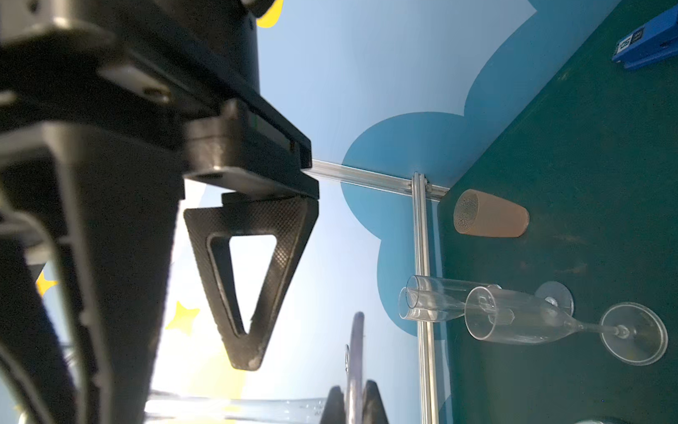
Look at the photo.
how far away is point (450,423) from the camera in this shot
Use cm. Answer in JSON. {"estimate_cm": 59.2}
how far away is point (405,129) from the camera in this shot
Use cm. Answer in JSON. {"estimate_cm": 73.9}
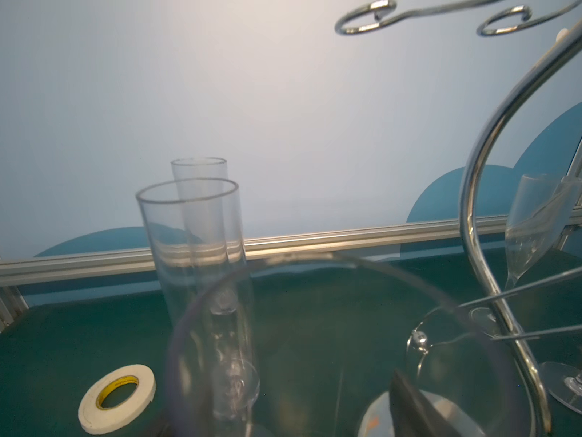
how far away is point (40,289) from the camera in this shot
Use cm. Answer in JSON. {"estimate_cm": 41.2}
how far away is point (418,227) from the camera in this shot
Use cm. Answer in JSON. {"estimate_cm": 49.1}
